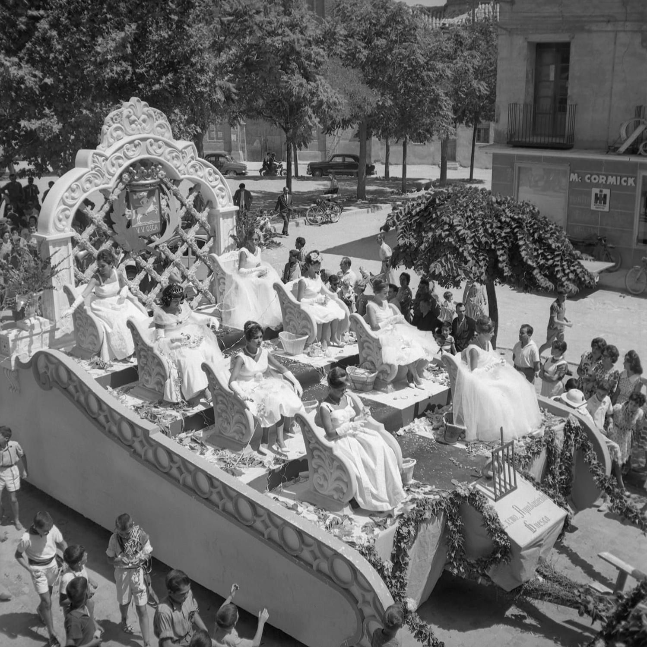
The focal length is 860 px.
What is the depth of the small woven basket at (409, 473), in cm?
932.0
